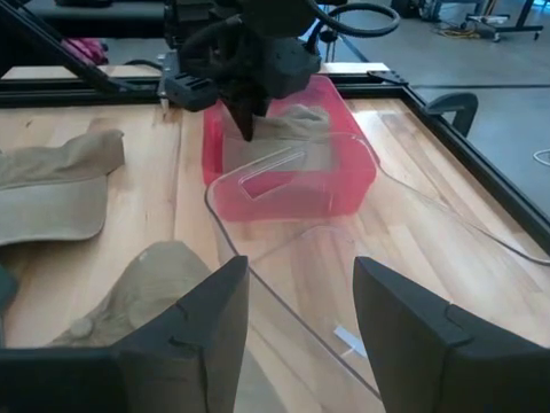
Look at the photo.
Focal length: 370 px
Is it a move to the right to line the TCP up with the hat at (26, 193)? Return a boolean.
False

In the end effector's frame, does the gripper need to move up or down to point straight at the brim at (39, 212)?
down

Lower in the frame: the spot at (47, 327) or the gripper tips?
The spot at (47, 327)

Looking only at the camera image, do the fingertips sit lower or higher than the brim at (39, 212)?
Lower

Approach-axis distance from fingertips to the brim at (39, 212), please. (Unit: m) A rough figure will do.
0.23

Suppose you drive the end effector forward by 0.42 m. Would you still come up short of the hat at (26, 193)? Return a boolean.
False

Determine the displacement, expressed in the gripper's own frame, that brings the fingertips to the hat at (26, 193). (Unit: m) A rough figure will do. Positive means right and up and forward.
-0.25, -0.05, 0.24

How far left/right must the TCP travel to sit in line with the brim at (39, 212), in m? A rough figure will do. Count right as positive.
-0.23

